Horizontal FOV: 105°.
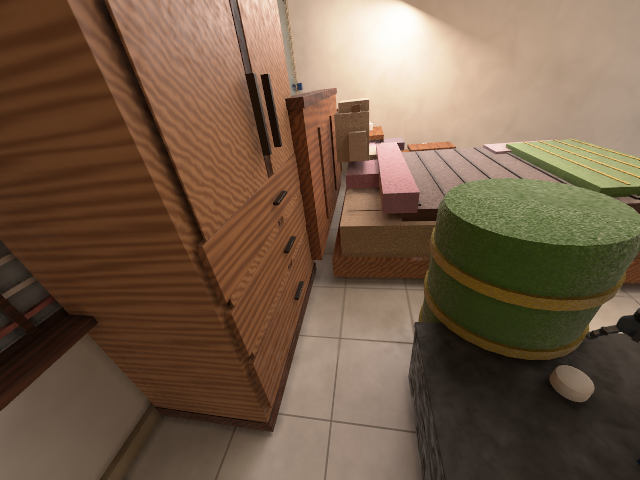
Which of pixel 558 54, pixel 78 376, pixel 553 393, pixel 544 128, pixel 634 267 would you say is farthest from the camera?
pixel 544 128

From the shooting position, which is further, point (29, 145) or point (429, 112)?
point (429, 112)

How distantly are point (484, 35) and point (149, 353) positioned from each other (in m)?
5.009

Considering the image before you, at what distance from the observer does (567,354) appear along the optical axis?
3.271 feet

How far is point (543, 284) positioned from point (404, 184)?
121.6 centimetres

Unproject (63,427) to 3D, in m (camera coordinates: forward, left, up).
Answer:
(0.988, 1.022, -0.747)

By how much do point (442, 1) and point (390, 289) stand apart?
3.916m

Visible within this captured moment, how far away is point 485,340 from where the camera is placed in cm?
102.1

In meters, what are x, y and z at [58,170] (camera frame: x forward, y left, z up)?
(0.609, 0.642, 0.171)

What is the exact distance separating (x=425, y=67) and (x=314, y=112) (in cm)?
298.0

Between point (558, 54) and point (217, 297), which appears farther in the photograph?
point (558, 54)

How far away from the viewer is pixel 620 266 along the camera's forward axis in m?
0.763

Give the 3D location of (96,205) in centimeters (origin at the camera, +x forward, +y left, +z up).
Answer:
(65.0, 58.6, 9.0)

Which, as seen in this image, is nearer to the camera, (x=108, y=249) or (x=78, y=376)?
(x=108, y=249)

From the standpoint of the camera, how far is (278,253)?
1.309m

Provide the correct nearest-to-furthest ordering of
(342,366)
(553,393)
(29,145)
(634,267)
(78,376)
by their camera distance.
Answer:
(29,145) → (553,393) → (78,376) → (342,366) → (634,267)

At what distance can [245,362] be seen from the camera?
1.015 metres

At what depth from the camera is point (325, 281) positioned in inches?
87.24

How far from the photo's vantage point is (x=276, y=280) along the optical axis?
1279 millimetres

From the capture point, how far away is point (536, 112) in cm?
376.0

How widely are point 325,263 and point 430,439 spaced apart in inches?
64.47

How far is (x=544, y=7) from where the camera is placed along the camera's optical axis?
10.392 feet

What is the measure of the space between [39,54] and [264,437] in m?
1.593
